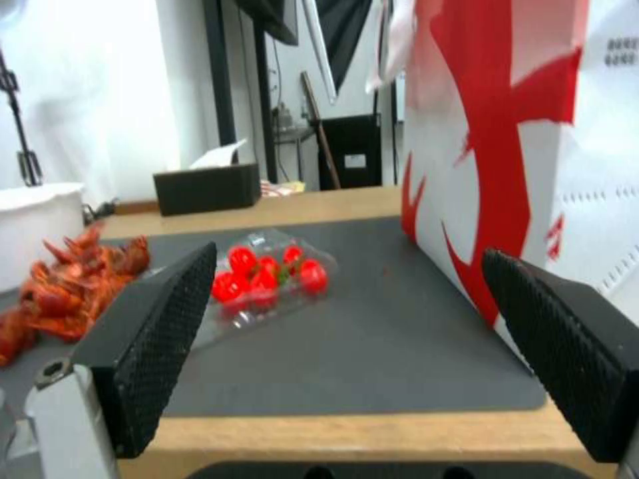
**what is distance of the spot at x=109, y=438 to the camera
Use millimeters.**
72 mm

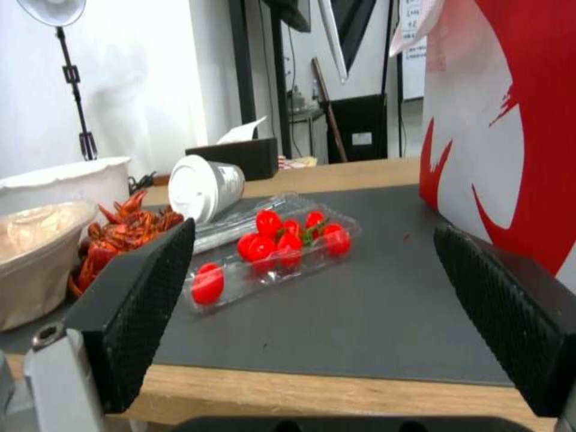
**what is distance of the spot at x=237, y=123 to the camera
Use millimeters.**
1040 mm

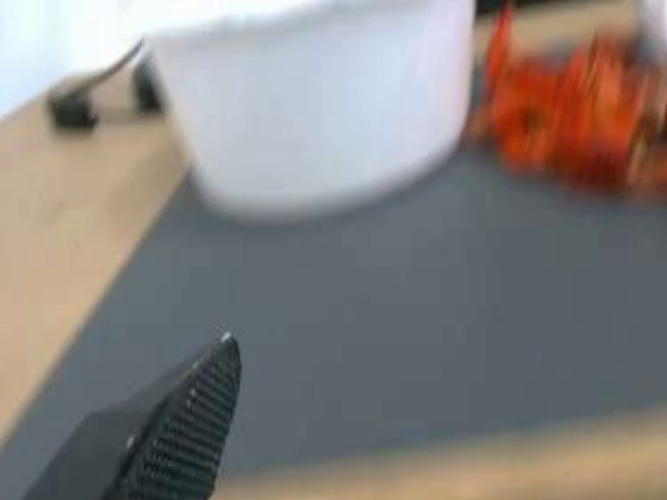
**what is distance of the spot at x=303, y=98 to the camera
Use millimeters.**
310 mm

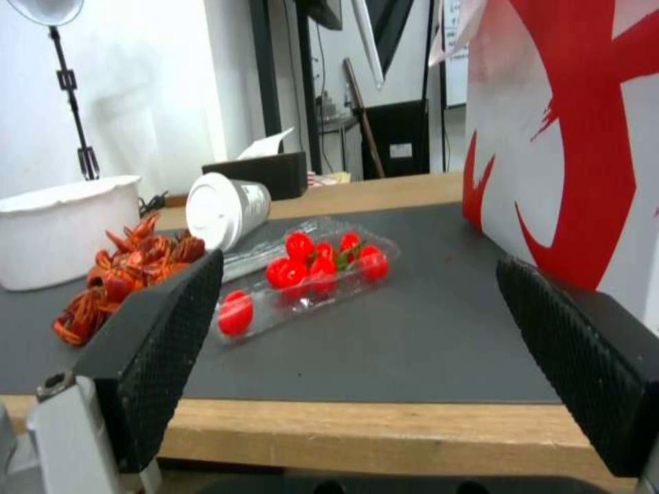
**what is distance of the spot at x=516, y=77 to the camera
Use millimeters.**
284 mm

